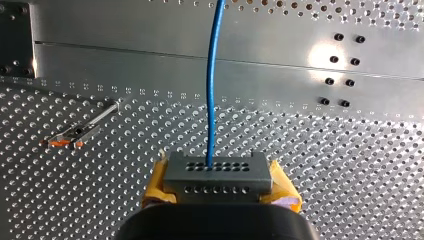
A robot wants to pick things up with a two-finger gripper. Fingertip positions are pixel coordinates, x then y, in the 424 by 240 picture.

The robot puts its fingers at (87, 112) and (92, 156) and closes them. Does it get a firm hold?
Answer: Yes

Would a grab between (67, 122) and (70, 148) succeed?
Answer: Yes

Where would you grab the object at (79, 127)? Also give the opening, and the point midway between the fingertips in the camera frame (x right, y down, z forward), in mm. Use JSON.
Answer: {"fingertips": [[42, 139], [106, 131]], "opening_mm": 68, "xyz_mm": [-143, 7, 312]}

